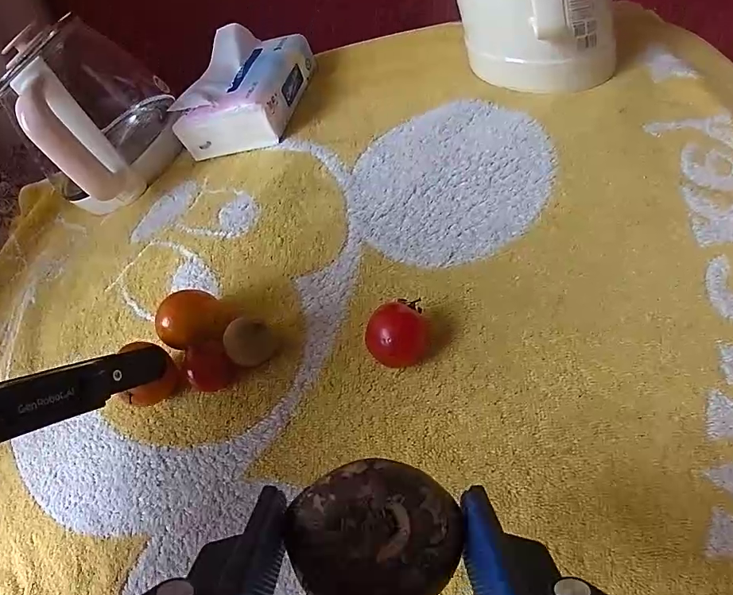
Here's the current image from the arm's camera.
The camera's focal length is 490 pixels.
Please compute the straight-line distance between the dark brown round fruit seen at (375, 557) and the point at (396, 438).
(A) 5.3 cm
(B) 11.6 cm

(B) 11.6 cm

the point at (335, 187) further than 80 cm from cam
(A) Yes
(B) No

(B) No

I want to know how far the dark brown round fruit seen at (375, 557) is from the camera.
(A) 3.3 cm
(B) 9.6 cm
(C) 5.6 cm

(B) 9.6 cm

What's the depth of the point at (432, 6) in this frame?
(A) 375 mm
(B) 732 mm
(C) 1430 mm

(B) 732 mm

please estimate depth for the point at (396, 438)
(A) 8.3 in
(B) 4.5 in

(A) 8.3 in

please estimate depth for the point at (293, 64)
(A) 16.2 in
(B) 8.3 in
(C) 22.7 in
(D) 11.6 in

(A) 16.2 in

